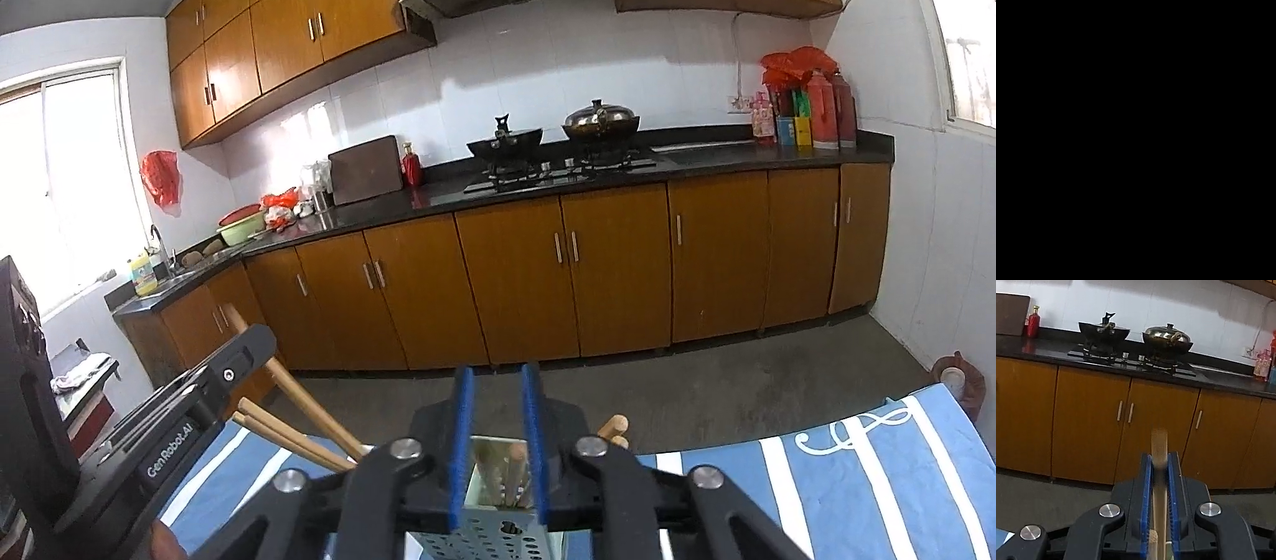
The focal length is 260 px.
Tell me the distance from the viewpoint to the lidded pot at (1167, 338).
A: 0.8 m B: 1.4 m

B

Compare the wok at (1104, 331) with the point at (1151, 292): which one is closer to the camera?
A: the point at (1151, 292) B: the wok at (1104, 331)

B

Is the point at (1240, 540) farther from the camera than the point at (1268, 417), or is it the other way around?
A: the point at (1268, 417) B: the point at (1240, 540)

A

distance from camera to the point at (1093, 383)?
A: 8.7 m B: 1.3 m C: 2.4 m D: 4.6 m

B

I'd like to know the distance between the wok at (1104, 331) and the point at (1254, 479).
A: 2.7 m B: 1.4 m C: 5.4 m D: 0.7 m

B

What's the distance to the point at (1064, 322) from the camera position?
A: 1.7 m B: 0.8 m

A

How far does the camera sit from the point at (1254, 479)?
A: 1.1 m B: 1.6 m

B

